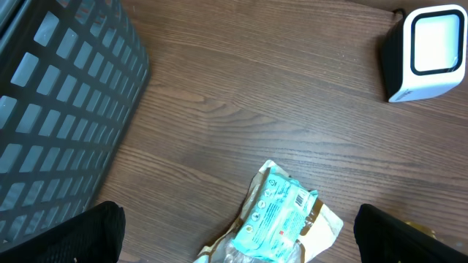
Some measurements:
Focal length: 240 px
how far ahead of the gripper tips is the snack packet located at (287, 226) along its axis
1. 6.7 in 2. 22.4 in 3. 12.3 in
1
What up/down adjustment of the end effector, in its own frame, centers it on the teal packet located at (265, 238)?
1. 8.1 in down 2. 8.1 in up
1
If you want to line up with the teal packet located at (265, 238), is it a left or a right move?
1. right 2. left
1
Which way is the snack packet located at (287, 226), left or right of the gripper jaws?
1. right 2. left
1
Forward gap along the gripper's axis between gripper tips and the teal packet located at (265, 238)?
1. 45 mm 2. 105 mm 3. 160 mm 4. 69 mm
3
